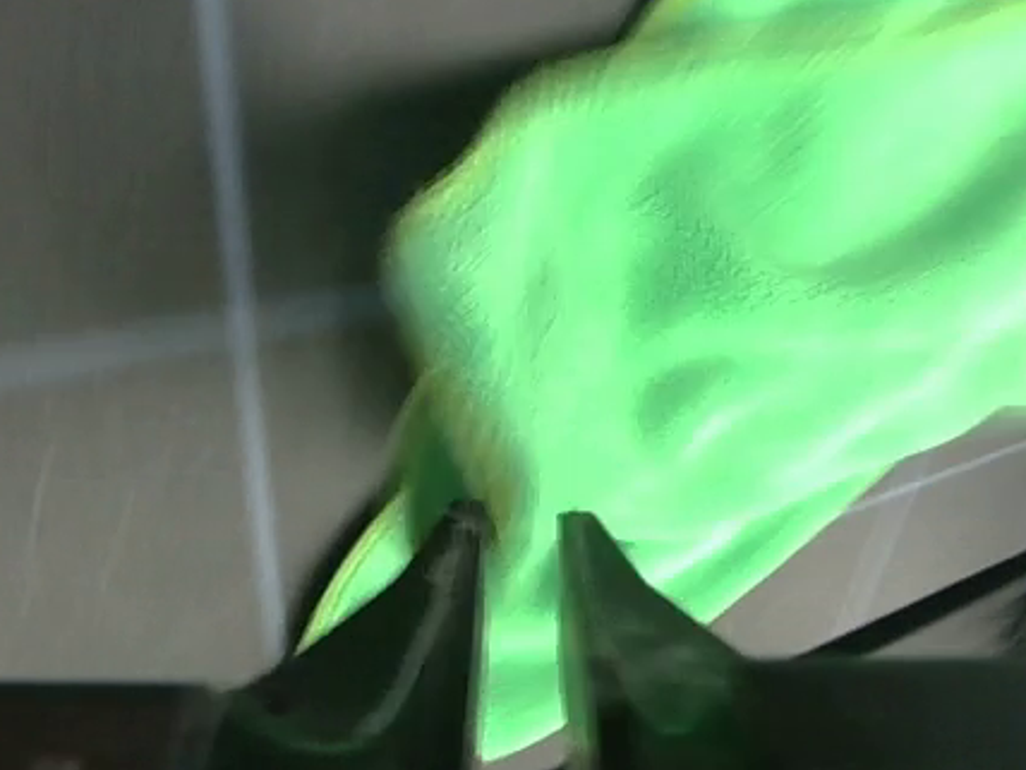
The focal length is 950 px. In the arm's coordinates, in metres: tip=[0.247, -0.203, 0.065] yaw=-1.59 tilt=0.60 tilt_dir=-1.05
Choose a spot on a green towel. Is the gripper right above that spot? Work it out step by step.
Green towel: pixel (936, 159)
Going straight down, the gripper lands at: (418, 410)
Error right in the picture ≈ 0.112 m
Error up in the picture ≈ 0.034 m
Picture right, in the arm's axes = (cos(yaw), sin(yaw)) = (cos(-1.59), sin(-1.59)) = (-0.019, -1.000)
Picture up, in the arm's axes = (-sin(yaw), cos(yaw)) = (1.000, -0.019)
Move = error right * picture right + error up * picture up = 0.112 * (-0.019, -1.000) + 0.034 * (1.000, -0.019) = (0.032, -0.113) m
Target = tip + move = (0.247, -0.203) + (0.032, -0.113) = (0.279, -0.316) m
Length of the move = sqrt(0.032^2 + (-0.113)^2) = 0.117 m
Lined up (within 0.02 m)? 0.117 >= 0.02, so no
